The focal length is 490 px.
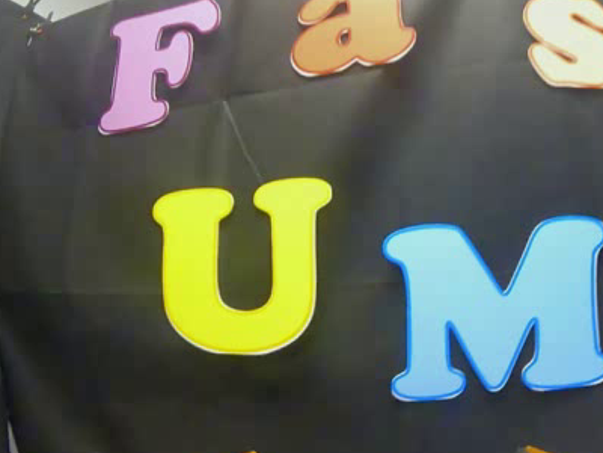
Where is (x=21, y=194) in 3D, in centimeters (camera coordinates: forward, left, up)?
(109.5, 70.2, 10.5)

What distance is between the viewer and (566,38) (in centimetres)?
73.0

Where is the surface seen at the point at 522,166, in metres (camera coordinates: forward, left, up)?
(0.722, -0.344, 0.114)

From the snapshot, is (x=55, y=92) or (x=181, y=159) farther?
(x=55, y=92)

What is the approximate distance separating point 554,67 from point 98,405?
1.142 metres

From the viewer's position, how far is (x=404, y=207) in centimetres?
77.3

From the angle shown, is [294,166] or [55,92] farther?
[55,92]

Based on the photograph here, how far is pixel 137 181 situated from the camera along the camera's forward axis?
0.965 metres

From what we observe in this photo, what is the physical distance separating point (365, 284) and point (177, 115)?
1.789 feet

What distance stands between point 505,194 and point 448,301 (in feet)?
0.700

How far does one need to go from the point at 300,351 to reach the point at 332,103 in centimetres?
48.8

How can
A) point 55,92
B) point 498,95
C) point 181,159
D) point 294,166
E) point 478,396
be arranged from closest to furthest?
1. point 478,396
2. point 498,95
3. point 294,166
4. point 181,159
5. point 55,92

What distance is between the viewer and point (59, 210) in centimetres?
103.2

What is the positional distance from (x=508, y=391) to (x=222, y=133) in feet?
2.356

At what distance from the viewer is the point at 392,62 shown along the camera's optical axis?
0.828 meters

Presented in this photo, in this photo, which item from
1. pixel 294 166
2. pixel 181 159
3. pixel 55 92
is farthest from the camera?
pixel 55 92

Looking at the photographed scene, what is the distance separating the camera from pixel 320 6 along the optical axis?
2.973ft

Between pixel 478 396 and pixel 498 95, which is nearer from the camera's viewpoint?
pixel 478 396

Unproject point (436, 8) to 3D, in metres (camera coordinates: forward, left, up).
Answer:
(0.821, -0.231, 0.474)

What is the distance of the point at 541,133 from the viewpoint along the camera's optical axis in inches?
28.35

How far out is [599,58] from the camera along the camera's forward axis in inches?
27.76

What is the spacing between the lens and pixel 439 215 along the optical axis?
2.467ft

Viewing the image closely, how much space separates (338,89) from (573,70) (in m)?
0.415
